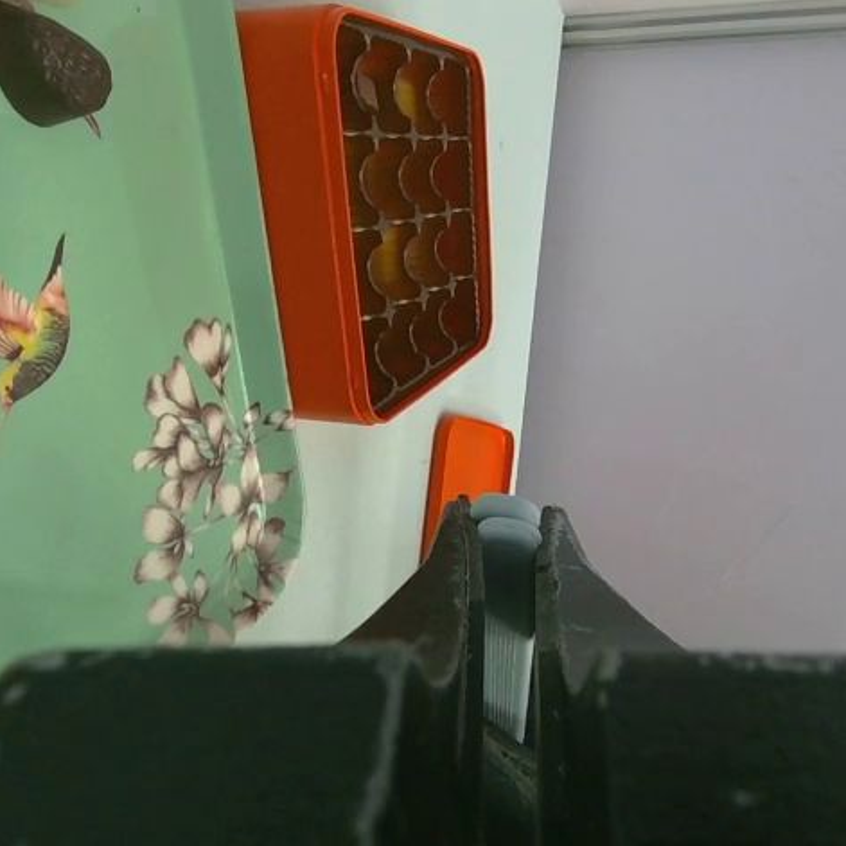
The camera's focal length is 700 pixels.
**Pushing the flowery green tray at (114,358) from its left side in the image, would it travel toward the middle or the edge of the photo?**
The middle

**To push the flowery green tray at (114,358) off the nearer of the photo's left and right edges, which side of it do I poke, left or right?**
Right

